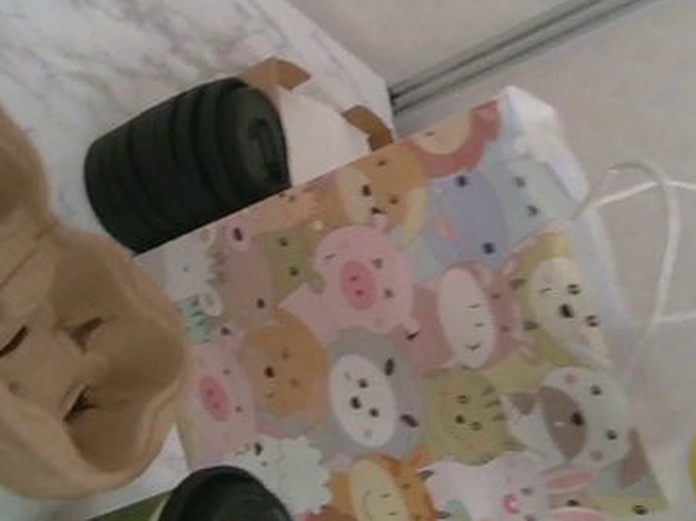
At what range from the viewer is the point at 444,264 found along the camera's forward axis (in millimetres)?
397

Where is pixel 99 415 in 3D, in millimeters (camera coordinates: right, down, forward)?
(-119, 73, 364)

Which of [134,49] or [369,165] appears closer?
[369,165]

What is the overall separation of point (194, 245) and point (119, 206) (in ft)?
0.181

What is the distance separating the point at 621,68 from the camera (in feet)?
2.974

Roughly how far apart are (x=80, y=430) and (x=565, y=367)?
233mm

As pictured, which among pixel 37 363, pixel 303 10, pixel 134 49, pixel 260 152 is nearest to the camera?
pixel 37 363

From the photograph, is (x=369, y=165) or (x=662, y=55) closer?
(x=369, y=165)

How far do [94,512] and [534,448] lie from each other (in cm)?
23.6

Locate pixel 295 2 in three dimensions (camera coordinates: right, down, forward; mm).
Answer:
(-60, -294, 840)

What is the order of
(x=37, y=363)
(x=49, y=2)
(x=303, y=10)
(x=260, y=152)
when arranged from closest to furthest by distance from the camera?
(x=37, y=363) → (x=260, y=152) → (x=49, y=2) → (x=303, y=10)

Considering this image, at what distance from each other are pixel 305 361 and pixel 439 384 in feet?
0.261

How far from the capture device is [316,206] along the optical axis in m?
0.427

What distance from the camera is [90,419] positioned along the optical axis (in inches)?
14.39

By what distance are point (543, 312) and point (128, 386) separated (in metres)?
0.206

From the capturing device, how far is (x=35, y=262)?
1.068 ft

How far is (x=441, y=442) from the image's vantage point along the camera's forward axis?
0.407 meters

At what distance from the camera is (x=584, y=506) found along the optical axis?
378mm

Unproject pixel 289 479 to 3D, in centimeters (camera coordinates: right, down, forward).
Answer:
(-3.4, 12.5, 44.8)

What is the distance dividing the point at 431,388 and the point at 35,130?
284mm

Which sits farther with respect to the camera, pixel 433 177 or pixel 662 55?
pixel 662 55

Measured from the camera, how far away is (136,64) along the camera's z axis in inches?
22.17

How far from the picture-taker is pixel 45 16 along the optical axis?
495mm
